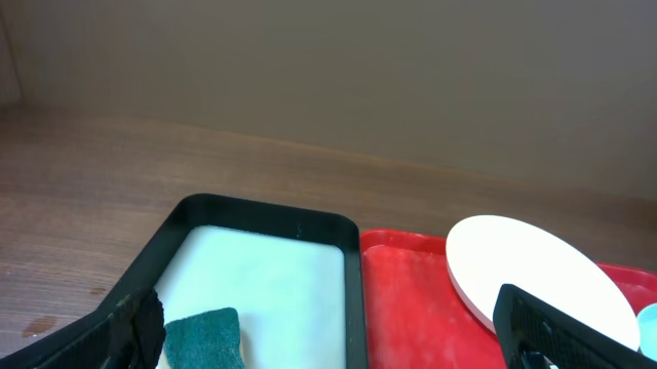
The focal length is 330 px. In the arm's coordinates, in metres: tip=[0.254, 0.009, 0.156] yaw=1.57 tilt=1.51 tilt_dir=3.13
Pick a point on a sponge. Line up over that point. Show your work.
Sponge: at (201, 343)
Going straight down, the gripper lands: below the image
Offset right in the image ~ -0.061 m
Offset up in the image ~ 0.073 m
Image right, in the arm's axes = (cos(yaw), sin(yaw)) = (cos(1.57), sin(1.57)) = (0.001, 1.000)
Image up, in the arm's axes = (-sin(yaw), cos(yaw)) = (-1.000, 0.001)
Move = offset right * image right + offset up * image up = -0.061 * (0.001, 1.000) + 0.073 * (-1.000, 0.001) = (-0.073, -0.061) m
Target = tip + move = (0.254, 0.009) + (-0.073, -0.061) = (0.181, -0.052) m
Length of the move = sqrt((-0.073)**2 + (-0.061)**2) = 0.095 m
Lined up to begin with (within 0.02 m)? 0.095 >= 0.02, so no
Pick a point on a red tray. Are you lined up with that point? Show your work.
Red tray: at (425, 332)
Going straight down, the gripper lands: below the image
Offset right in the image ~ 0.117 m
Offset up in the image ~ 0.127 m
Image right, in the arm's axes = (cos(yaw), sin(yaw)) = (cos(1.57), sin(1.57)) = (0.001, 1.000)
Image up, in the arm's axes = (-sin(yaw), cos(yaw)) = (-1.000, 0.001)
Move = offset right * image right + offset up * image up = 0.117 * (0.001, 1.000) + 0.127 * (-1.000, 0.001) = (-0.127, 0.117) m
Target = tip + move = (0.254, 0.009) + (-0.127, 0.117) = (0.127, 0.126) m
Length of the move = sqrt((-0.127)**2 + 0.117**2) = 0.173 m
Lined up (within 0.02 m)? 0.173 >= 0.02, so no
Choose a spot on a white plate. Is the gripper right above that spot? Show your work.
White plate: at (503, 251)
Going straight down, the gripper lands: below the image
Offset right in the image ~ 0.240 m
Offset up in the image ~ 0.244 m
Image right, in the arm's axes = (cos(yaw), sin(yaw)) = (cos(1.57), sin(1.57)) = (0.001, 1.000)
Image up, in the arm's axes = (-sin(yaw), cos(yaw)) = (-1.000, 0.001)
Move = offset right * image right + offset up * image up = 0.240 * (0.001, 1.000) + 0.244 * (-1.000, 0.001) = (-0.244, 0.240) m
Target = tip + move = (0.254, 0.009) + (-0.244, 0.240) = (0.010, 0.249) m
Length of the move = sqrt((-0.244)**2 + 0.240**2) = 0.342 m
Lined up (within 0.02 m)? 0.342 >= 0.02, so no
